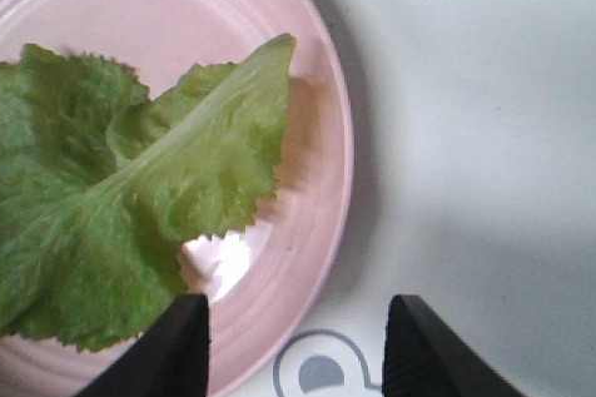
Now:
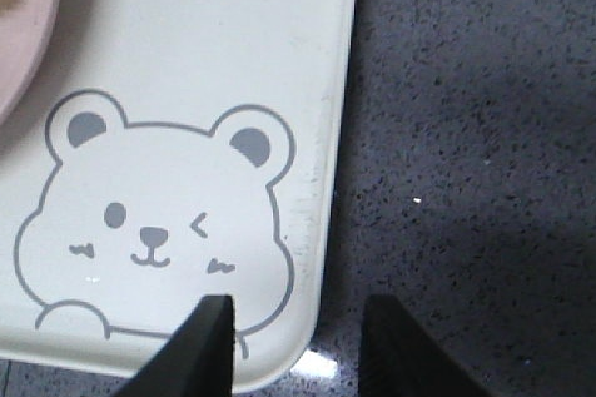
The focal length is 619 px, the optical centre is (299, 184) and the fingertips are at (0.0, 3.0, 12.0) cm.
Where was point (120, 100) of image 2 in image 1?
[365, 354]
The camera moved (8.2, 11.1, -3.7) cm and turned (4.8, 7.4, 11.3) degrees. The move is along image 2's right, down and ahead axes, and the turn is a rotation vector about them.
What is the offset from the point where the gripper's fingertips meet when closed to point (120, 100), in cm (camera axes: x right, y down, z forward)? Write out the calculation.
Match in image 1: (365, 354)
Lens distortion: small
With the camera's turn undone = (365, 354) rotated by (-4.8, -7.4, -11.3) degrees = (324, 400)
Parallax in y = 400 - 100 = 300 px
Pixels from centre = 400 - 184 = 216 px
Depth = (focal length × move down - pixels from centre × move ahead) / parallax = (619 × 11.1 - 216 × (-3.7)) / 300 = (6870.9 - (-799.2)) / 300 = 7670.1 / 300 = 25.6 cm
Right of the camera = (x - centre x) × depth / focal length = (120 - 299) × 25.6 / 619 = -7.4 cm
Down from the camera = (y - centre y) × depth / focal length = (100 - 184) × 25.6 / 619 = -3.5 cm
From the fingertips = (right, down, depth) - fingertips = (-7.4, -3.5, 25.6) - (0.0, 3.0, 12.0) = (-7.4, -6.5, 13.6) cm
Between the fingers? no
